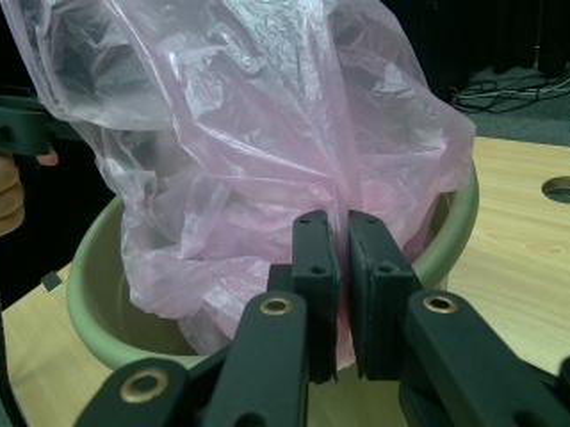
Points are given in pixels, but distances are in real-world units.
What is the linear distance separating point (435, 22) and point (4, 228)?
170.8 cm

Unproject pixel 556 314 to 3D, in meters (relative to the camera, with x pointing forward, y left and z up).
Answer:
(0.308, -0.225, -0.083)

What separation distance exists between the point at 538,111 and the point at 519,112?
0.255 ft

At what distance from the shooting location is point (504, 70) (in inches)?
79.19

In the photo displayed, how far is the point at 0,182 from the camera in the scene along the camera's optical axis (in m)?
0.27

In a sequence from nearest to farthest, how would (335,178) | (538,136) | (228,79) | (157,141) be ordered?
(335,178), (228,79), (157,141), (538,136)

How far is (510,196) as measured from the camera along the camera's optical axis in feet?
1.39

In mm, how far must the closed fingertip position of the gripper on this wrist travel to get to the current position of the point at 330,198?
14

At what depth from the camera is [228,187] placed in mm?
139

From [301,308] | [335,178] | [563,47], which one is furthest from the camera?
[563,47]

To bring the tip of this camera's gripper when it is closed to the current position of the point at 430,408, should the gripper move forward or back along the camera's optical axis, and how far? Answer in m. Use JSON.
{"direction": "back", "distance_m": 0.047}

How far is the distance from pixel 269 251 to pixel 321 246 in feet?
0.17

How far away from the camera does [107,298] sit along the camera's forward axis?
0.694 ft

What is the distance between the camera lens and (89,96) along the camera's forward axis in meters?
0.17

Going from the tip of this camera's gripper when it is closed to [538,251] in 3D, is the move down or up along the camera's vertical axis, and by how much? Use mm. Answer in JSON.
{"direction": "down", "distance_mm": 30}

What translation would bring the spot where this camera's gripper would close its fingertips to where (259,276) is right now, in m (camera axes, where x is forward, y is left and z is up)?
(0.025, 0.023, -0.016)

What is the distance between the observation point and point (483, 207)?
42.5cm

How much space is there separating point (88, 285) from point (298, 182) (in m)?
0.14

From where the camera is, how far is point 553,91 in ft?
5.67

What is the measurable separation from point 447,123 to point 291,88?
0.07 meters

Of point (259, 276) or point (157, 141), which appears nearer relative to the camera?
point (259, 276)

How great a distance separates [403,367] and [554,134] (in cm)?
181.3

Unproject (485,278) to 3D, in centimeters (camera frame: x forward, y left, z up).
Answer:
(35.4, -18.9, -6.1)

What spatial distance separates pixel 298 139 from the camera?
125 mm

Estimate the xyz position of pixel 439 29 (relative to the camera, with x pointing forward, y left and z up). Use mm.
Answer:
(1601, -653, 781)

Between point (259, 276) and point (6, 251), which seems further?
point (6, 251)

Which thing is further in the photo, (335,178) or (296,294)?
(335,178)
